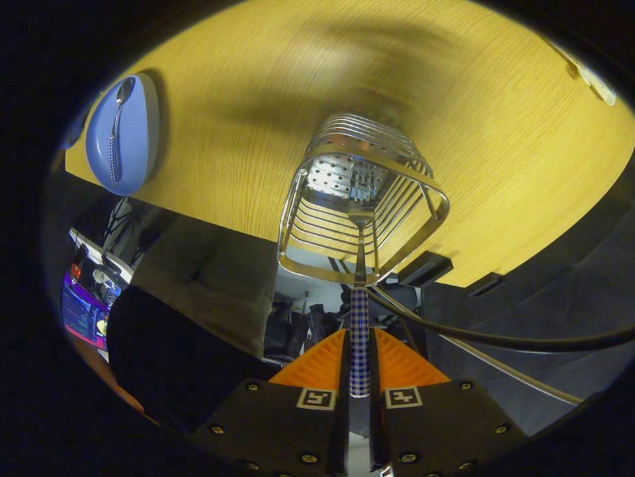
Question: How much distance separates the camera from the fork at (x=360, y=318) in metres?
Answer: 0.125 meters.

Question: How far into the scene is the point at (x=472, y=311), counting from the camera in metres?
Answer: 0.749 meters.

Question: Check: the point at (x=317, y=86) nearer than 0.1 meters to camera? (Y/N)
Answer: N.

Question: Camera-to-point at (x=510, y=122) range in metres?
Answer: 0.109 meters.

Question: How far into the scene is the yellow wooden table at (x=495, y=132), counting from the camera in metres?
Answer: 0.125 meters.

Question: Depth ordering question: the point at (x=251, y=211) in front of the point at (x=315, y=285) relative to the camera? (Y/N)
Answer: Y.

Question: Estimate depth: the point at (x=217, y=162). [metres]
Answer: 0.202 meters.

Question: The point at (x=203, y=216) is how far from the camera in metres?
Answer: 0.275 meters.

